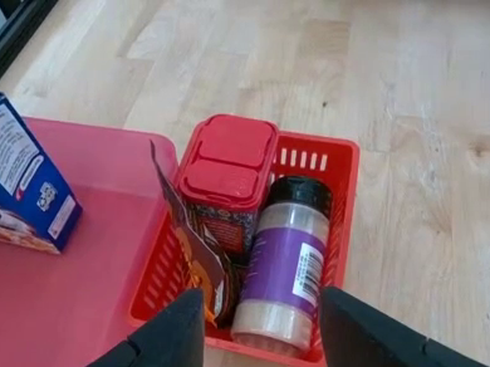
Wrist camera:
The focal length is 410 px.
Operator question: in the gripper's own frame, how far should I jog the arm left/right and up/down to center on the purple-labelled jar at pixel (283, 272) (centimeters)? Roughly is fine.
3 centimeters right, then 5 centimeters down
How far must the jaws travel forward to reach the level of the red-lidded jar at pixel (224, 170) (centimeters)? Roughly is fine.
13 centimeters
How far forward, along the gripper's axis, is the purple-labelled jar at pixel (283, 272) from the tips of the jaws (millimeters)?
119 millimeters
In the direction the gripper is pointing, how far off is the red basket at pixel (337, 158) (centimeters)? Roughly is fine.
18 centimeters
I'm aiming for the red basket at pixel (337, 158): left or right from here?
Right
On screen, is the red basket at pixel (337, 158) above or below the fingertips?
Above
